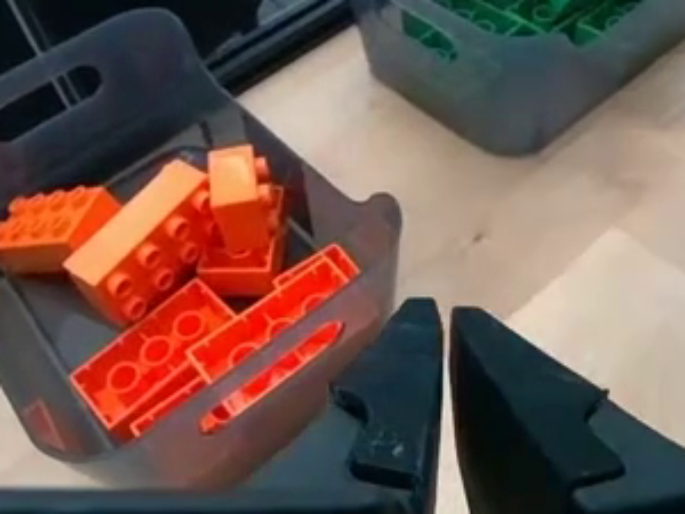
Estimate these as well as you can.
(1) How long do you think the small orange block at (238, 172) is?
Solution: 1.8 in end to end.
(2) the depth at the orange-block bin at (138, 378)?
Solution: The camera is 11.3 in from the orange-block bin at (138, 378).
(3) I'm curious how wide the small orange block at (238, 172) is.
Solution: I'd estimate 0.9 in.
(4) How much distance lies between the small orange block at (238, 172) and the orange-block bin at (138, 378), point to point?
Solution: It's about 3.6 in.
